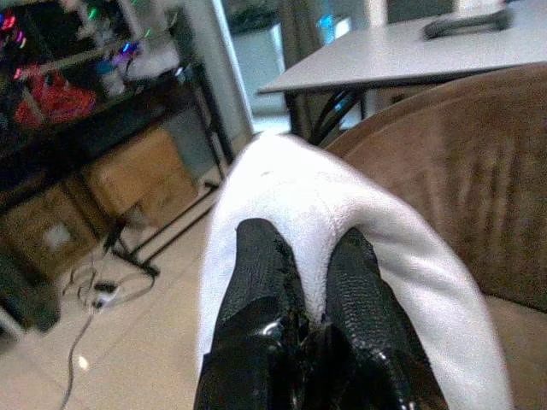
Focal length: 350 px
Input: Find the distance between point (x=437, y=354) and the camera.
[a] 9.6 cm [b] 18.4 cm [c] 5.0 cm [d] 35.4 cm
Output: a
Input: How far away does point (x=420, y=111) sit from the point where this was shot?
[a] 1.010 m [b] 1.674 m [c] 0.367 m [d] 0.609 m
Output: d
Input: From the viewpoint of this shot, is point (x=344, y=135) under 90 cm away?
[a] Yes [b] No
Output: a
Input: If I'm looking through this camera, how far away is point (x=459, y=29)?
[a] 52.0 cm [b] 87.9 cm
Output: b
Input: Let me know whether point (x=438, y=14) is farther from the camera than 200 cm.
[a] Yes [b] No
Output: b
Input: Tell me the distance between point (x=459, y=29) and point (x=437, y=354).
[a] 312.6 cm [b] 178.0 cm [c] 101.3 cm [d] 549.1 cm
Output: c
